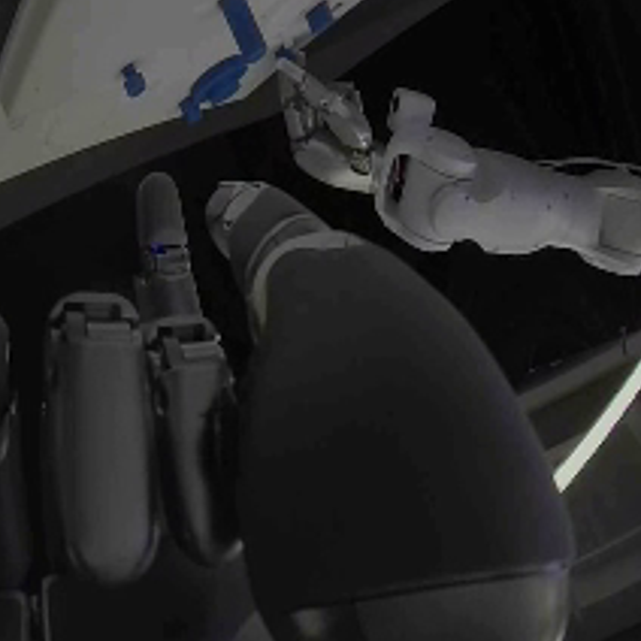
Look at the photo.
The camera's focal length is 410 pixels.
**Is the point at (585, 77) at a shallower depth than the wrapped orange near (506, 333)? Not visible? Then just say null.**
null

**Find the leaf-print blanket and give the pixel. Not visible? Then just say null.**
null

